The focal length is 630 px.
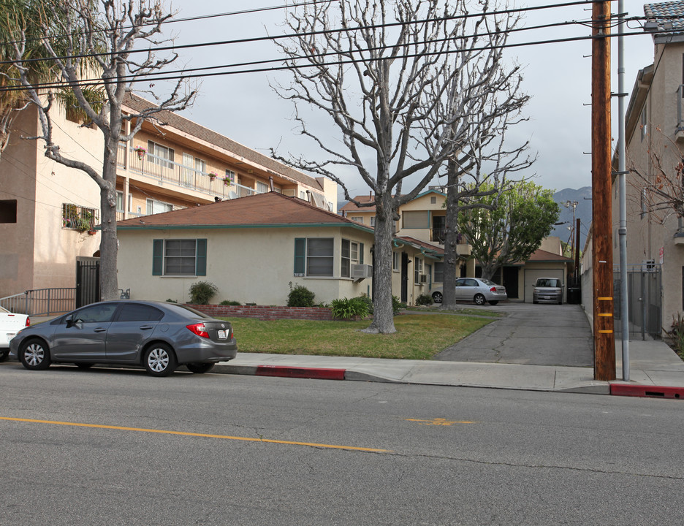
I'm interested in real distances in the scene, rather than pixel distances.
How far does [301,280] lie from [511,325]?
24.8ft

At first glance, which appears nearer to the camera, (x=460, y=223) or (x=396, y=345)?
(x=396, y=345)

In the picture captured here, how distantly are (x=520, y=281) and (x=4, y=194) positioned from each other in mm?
37900

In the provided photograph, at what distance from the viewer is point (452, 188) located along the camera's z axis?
29000 millimetres

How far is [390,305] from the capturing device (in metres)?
18.3

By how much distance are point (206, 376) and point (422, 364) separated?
4.72 meters

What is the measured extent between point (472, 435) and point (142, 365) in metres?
7.38

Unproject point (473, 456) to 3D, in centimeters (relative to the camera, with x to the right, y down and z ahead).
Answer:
(131, 193, 632)

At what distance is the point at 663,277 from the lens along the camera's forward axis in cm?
1812

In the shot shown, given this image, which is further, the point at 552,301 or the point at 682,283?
the point at 552,301

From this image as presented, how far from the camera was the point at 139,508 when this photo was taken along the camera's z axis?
473 centimetres

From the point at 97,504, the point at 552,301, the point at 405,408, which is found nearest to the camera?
the point at 97,504

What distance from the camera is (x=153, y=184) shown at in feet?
103

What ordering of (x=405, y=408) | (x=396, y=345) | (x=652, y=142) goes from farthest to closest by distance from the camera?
(x=652, y=142) > (x=396, y=345) > (x=405, y=408)

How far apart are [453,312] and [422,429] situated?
2050 centimetres

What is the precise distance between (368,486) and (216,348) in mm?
7584

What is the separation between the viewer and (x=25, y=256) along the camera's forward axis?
995 inches

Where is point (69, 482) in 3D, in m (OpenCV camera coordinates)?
(-2.30, 1.85, 5.34)

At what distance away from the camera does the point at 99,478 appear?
5457 mm

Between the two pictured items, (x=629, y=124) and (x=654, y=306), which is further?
(x=629, y=124)

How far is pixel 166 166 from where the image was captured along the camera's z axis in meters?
33.4

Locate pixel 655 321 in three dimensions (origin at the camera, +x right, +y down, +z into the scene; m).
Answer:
(9.28, 1.74, 18.75)

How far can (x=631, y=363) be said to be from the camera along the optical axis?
13.8m
